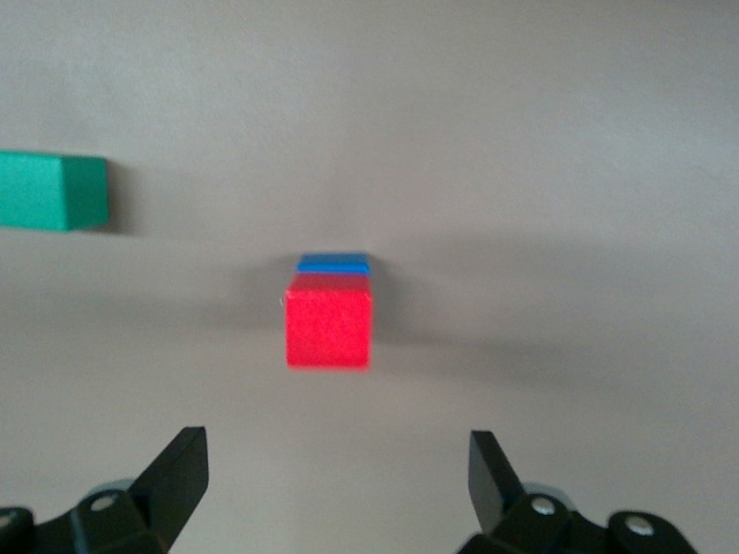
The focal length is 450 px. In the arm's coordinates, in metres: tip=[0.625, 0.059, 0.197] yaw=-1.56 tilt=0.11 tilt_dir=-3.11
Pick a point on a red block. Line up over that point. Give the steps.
Red block: at (327, 305)
Spot straight below the gripper: (351, 342)
Offset right in the picture ~ -0.014 m
Offset up in the picture ~ 0.023 m
Picture right, in the arm's axes = (cos(yaw), sin(yaw)) = (cos(-1.56), sin(-1.56)) = (0.011, -1.000)
Picture up, in the arm's axes = (-sin(yaw), cos(yaw)) = (1.000, 0.011)
Move = offset right * picture right + offset up * picture up = -0.014 * (0.011, -1.000) + 0.023 * (1.000, 0.011) = (0.023, 0.014) m
Goal = tip + move = (0.625, 0.059) + (0.023, 0.014) = (0.648, 0.073) m
Length of the move = sqrt(0.023**2 + 0.014**2) = 0.027 m
Lined up before the move (within 0.02 m)? 0.027 >= 0.02, so no
